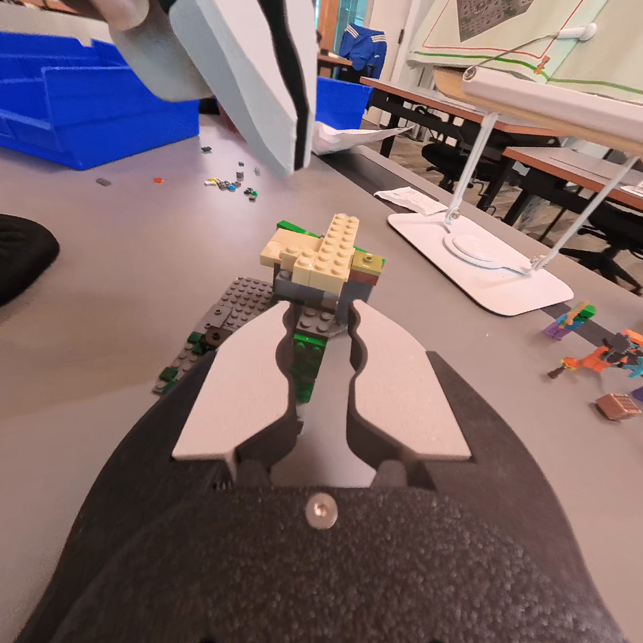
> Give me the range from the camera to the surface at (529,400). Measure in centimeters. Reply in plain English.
21.6 centimetres.
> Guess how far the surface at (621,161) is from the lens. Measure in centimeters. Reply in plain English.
Looks like 337.1 centimetres.
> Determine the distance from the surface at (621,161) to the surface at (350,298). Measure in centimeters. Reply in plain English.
~530.0 centimetres
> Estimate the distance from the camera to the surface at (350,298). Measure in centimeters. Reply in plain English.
16.9 centimetres, roughly.
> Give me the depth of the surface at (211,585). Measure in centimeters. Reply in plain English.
Close to 4.1 centimetres.
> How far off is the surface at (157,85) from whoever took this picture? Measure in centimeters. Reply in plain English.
10.3 centimetres, roughly.
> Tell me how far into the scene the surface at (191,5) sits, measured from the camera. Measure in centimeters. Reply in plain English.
Somewhere near 7.2 centimetres.
